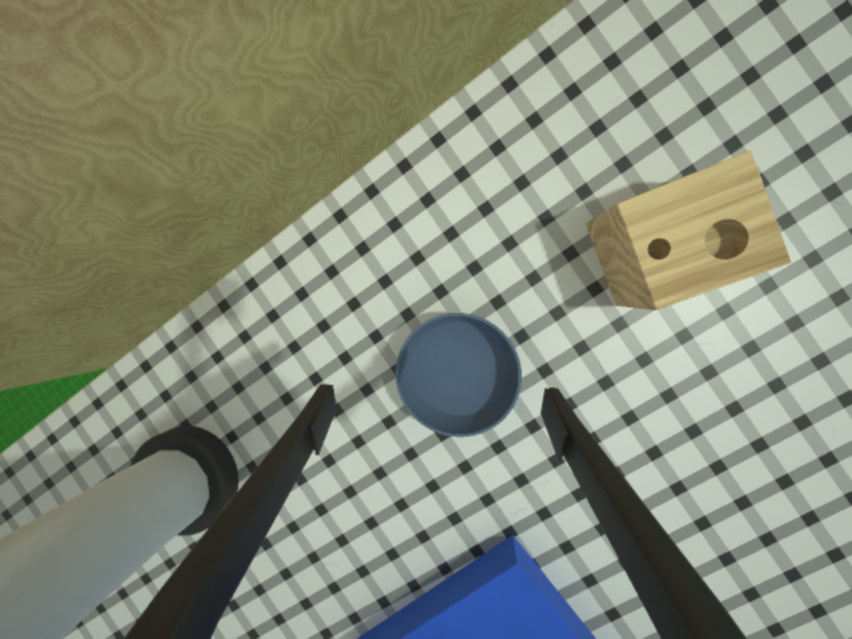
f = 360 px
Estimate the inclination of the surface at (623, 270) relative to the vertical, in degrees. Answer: 0
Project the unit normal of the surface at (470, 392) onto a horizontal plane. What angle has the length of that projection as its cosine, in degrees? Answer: 90
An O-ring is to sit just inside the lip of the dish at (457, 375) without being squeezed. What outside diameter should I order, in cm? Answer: 8.5
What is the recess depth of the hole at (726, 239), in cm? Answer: 1.2
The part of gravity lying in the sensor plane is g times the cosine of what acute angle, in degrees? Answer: 81
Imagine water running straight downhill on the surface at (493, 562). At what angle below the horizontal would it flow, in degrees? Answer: 90
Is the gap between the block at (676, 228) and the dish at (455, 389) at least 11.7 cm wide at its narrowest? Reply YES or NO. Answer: NO
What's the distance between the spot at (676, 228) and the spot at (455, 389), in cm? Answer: 17.5
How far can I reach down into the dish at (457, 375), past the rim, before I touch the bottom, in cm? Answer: 2.2
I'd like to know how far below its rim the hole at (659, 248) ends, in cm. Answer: 1.4
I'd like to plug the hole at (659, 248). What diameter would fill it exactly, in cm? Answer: 1.2
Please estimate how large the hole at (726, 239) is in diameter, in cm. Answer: 2.2
